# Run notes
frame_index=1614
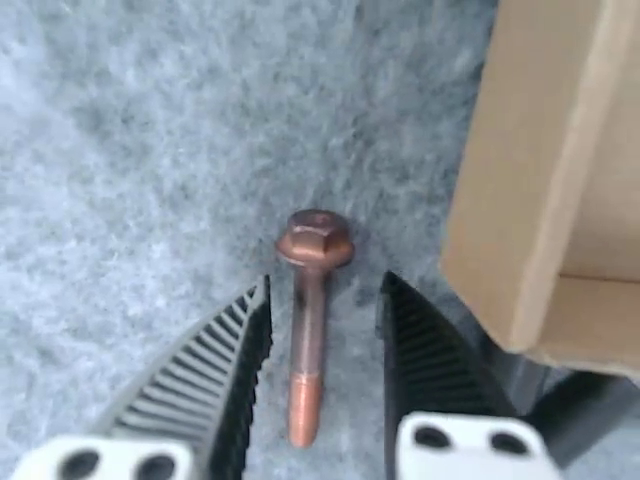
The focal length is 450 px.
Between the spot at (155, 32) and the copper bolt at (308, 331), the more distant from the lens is the copper bolt at (308, 331).
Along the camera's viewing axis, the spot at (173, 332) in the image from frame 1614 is 13.2 cm out.
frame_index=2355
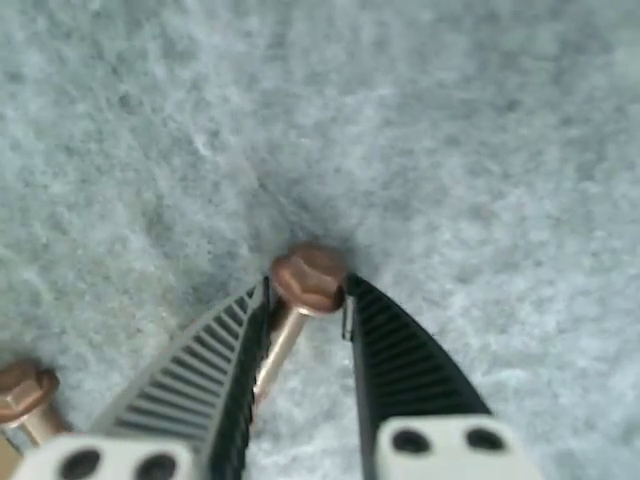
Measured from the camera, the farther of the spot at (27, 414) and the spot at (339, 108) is the spot at (27, 414).
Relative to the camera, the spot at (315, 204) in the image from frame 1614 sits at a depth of 12.0 cm.
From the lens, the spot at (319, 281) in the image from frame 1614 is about 11.8 cm away.
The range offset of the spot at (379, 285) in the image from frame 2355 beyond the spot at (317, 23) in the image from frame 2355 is 2.7 cm.
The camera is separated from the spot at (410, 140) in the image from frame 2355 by 10.1 cm.
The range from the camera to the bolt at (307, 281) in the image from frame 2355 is 11.0 cm.
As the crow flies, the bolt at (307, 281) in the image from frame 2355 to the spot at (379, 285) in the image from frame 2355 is 2.1 cm.
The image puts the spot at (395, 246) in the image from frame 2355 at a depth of 11.3 cm.
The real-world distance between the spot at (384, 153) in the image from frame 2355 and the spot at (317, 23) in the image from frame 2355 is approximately 3.0 cm.
